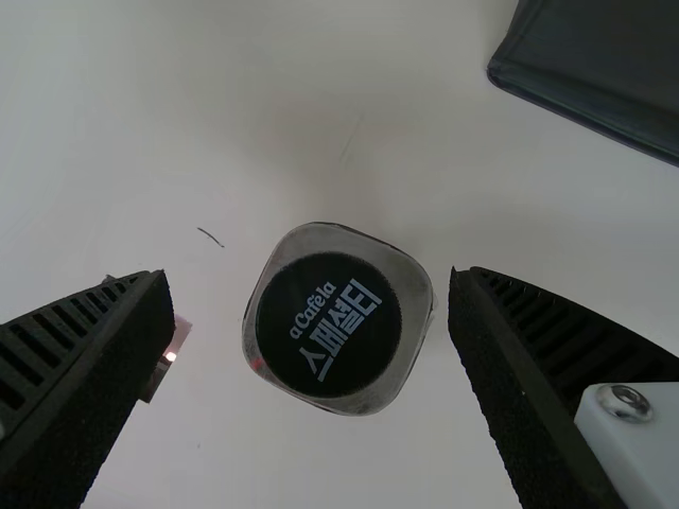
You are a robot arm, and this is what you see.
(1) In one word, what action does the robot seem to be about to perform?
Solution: Grasping
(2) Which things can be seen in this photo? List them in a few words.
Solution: black-topped drink container, two gripper fingers, dark flat object, small shiny piece
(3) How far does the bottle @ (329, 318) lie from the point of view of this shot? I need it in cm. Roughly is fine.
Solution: About 11cm
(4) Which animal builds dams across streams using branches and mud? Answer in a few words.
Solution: The beaver
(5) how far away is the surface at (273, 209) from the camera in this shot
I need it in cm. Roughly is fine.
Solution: About 28cm
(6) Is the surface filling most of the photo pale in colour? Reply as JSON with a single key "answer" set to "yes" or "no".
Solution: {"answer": "yes"}
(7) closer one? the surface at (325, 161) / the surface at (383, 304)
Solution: The surface at (383, 304)
